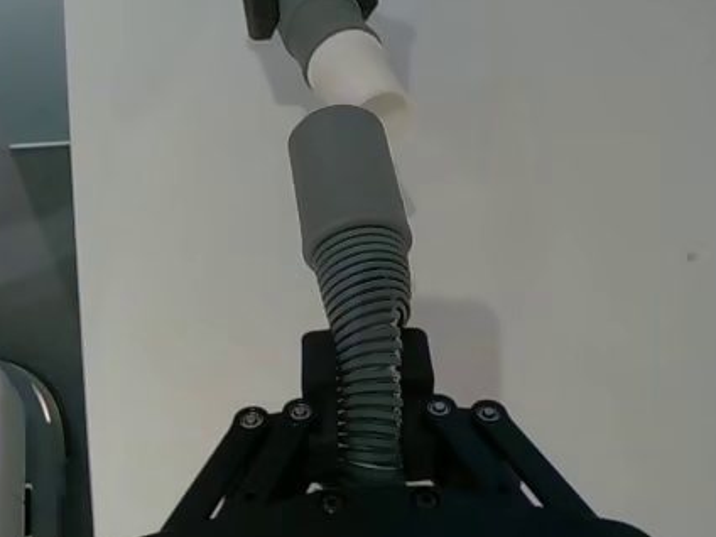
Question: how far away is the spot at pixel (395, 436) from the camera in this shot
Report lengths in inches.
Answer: 5.6 in

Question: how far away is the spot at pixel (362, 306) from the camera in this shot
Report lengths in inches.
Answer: 6.1 in

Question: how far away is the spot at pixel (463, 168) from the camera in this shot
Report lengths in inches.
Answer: 14.7 in

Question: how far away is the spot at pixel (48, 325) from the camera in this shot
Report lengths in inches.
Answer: 33.4 in

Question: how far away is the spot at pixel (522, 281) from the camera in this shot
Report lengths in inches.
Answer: 13.4 in

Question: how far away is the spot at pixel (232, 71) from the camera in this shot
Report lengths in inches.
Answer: 15.4 in

